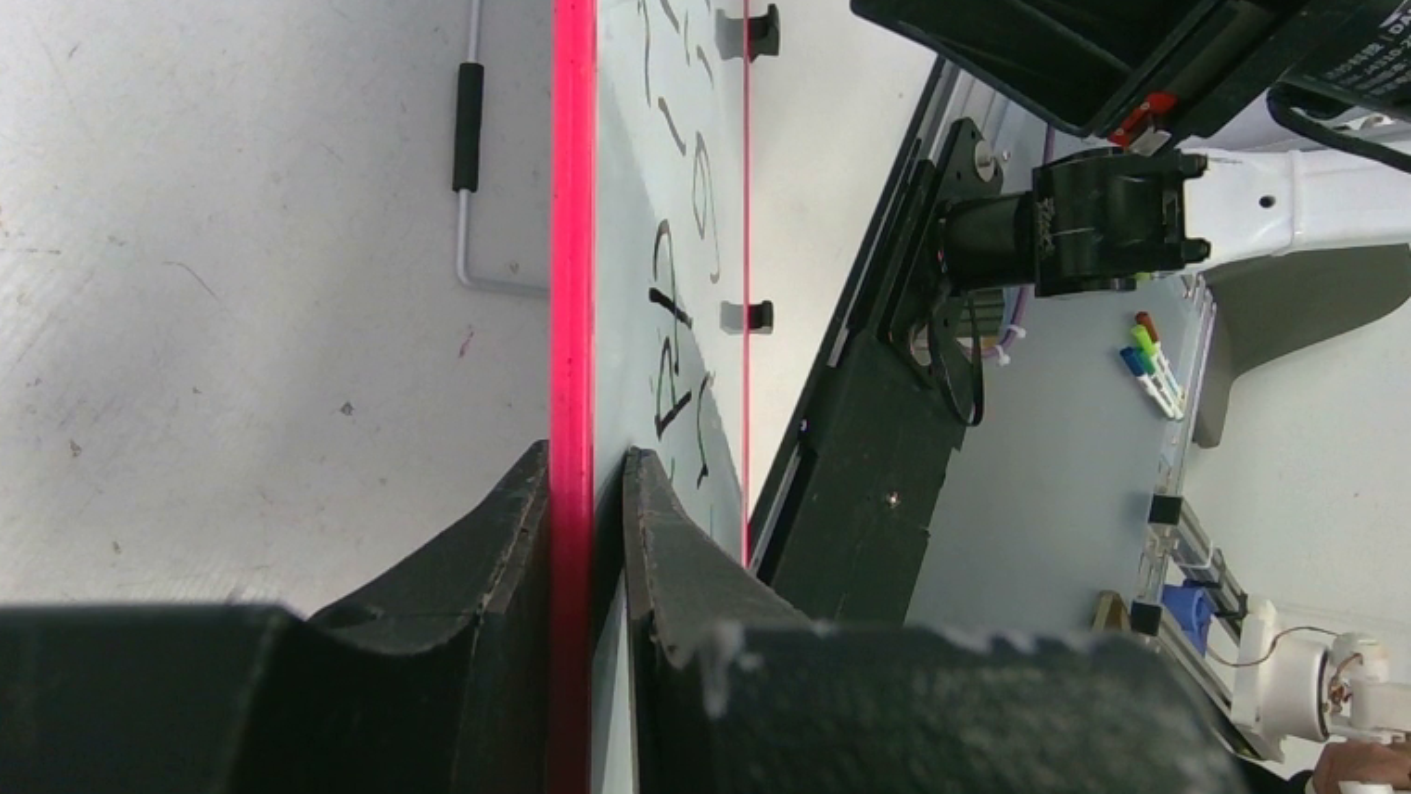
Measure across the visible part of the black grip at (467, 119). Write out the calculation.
Physical span ≈ 5.3 cm
Opposite edges: (464, 188), (471, 62)
Span in the image = sqrt((471 - 464)^2 + (188 - 62)^2) = 126 px
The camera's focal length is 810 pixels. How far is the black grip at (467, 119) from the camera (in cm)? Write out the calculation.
Distance from the camera = focal length * physical span / span in the image = 810 * 5.3 / 126 = 34.1 cm
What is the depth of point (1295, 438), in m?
2.048
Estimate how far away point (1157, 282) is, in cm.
84.1
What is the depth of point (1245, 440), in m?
2.119
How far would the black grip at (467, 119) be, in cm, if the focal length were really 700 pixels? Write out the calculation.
Distance from the camera = focal length * physical span / span in the image = 700 * 5.3 / 126 = 29.4 cm
